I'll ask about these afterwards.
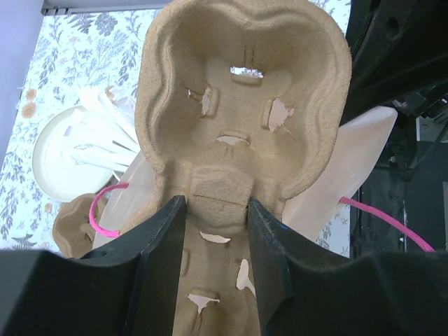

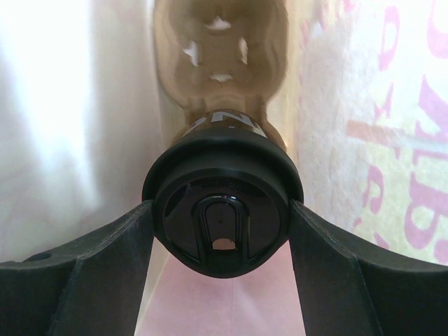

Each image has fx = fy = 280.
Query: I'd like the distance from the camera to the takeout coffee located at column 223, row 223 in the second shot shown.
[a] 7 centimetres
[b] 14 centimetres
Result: b
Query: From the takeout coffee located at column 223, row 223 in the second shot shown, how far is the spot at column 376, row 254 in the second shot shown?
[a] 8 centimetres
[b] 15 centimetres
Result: a
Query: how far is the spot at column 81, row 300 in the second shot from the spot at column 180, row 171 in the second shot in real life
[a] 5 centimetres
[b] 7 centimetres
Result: b
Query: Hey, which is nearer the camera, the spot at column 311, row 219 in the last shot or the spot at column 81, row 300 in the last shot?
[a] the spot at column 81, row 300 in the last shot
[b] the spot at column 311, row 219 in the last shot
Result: a
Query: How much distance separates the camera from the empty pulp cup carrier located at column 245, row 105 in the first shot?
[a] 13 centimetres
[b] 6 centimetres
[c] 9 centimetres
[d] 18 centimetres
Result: d
